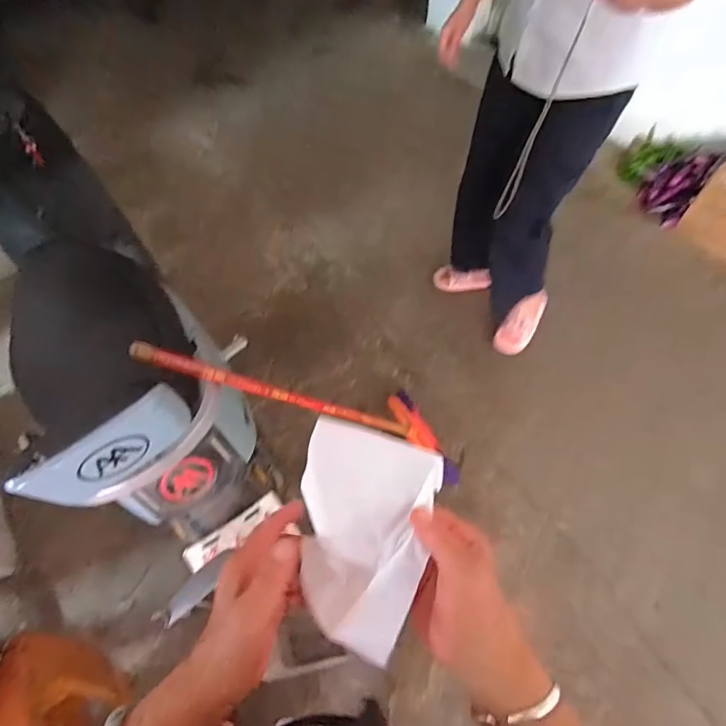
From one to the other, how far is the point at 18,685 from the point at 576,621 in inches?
48.70

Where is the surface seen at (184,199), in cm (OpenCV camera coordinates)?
(-79.0, -72.0, 208.4)

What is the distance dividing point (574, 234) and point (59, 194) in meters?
1.935

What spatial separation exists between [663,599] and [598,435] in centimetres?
47.9

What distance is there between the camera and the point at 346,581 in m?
0.363

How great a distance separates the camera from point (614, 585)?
1.266 metres

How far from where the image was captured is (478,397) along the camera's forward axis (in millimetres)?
1602

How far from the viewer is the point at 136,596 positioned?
4.182ft

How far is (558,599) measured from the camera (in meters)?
1.287

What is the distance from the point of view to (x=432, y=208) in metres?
2.036

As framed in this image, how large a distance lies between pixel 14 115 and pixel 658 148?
2337mm

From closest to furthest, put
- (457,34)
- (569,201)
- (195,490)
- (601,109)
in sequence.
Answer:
(195,490) < (601,109) < (457,34) < (569,201)

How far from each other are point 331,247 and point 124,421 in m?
1.588

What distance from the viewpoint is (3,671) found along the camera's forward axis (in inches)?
28.43

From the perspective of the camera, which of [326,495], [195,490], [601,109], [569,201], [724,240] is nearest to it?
[326,495]

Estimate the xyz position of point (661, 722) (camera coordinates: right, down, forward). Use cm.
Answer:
(70.2, 84.8, 113.3)

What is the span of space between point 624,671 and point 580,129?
4.250 ft

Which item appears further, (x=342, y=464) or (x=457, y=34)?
(x=457, y=34)

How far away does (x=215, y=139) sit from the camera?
2285 mm

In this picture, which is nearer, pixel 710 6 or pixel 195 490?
pixel 195 490

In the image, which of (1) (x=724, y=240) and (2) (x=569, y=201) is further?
(2) (x=569, y=201)

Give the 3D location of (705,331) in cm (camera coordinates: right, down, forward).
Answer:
(124.5, -11.4, 178.4)

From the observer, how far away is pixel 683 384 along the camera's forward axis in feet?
5.982
